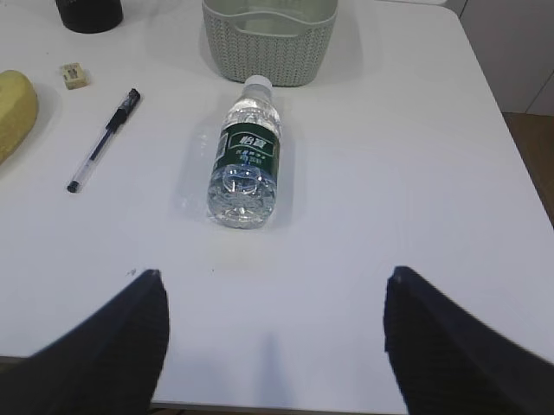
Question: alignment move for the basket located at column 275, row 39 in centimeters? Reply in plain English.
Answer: To aim the arm at the basket, jog it 1 centimeter to the right and 3 centimeters up.

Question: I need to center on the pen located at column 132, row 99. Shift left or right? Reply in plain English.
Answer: The pen lies to the gripper's left.

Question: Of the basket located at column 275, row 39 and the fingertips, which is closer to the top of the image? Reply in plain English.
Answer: The basket located at column 275, row 39 is closer to the top edge than the fingertips.

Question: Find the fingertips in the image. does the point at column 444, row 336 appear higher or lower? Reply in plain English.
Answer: The point at column 444, row 336 is lower in the image.

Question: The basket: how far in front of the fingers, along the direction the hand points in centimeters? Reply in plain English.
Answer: The forward distance from the fingertips along the gripper's pointing direction to the basket is 38 centimeters.

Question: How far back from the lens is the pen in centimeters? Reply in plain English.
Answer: From where the picture was taken, the pen is about 48 centimeters away.

